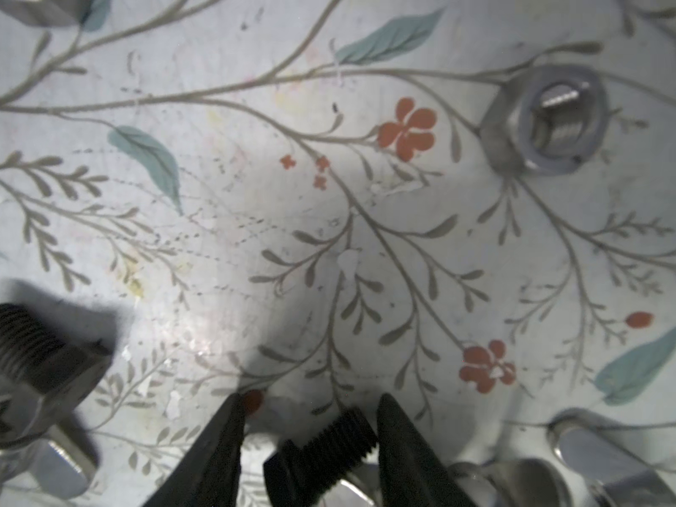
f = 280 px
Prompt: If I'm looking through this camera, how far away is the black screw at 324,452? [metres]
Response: Around 0.09 m.

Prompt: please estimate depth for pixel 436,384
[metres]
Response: Approximately 0.10 m.

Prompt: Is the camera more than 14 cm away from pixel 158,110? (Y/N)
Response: N

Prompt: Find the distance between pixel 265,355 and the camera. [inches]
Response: Looks like 4 in.

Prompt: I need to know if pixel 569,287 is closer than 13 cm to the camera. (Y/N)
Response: Y

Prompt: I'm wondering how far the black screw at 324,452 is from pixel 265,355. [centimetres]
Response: Around 3 cm, point to point.

